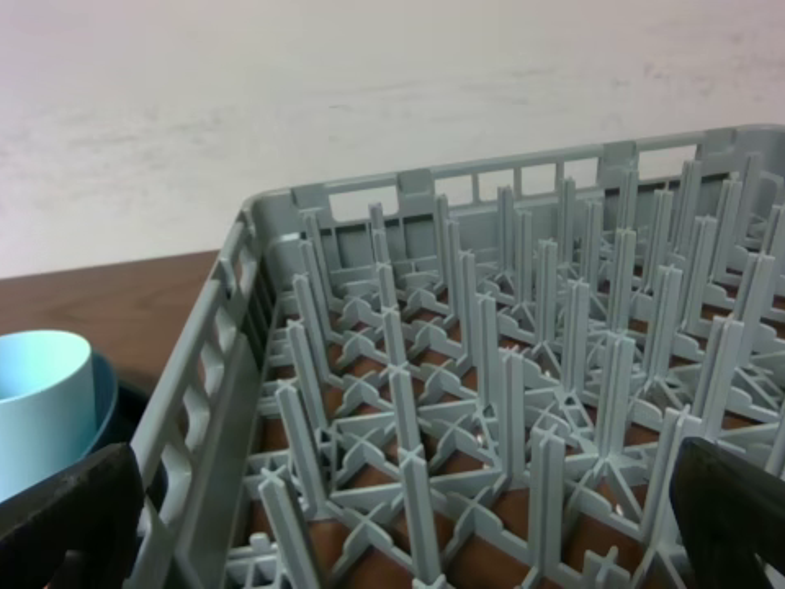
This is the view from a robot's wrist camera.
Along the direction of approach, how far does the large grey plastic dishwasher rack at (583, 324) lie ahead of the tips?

Approximately 21.2 cm

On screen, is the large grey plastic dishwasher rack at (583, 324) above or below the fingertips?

Above

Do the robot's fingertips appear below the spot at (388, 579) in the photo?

No

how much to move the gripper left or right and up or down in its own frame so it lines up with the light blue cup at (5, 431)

Left: 19.8 cm; down: 10.0 cm

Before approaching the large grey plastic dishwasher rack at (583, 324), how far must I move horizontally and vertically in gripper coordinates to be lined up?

Right: 10.7 cm; down: 8.0 cm

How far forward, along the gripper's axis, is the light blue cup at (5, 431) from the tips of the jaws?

Approximately 13.5 cm

